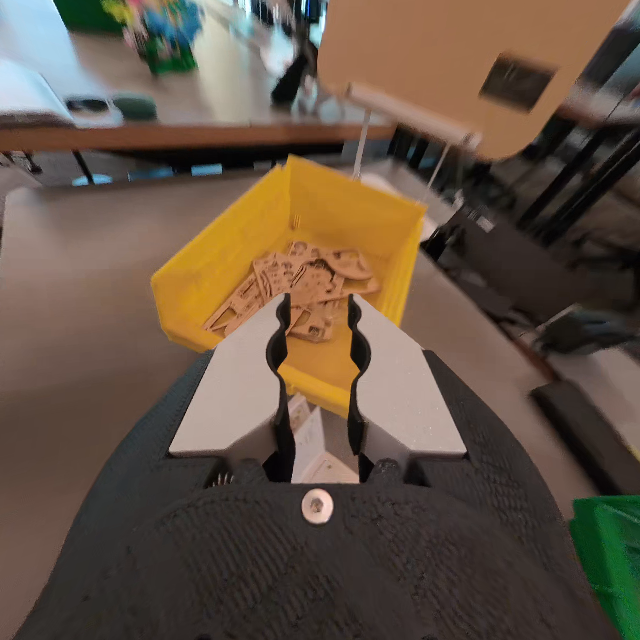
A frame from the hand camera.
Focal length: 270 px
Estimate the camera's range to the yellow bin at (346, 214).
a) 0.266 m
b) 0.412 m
b) 0.412 m
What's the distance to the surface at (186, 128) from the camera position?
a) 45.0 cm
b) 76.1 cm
a) 45.0 cm
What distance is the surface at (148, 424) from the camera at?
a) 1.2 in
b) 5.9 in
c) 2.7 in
c) 2.7 in
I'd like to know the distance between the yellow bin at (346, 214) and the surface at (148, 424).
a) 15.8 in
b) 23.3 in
a) 15.8 in
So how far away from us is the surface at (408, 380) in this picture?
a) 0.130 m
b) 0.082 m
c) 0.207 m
b) 0.082 m
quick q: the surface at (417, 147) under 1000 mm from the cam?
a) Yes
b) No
b) No
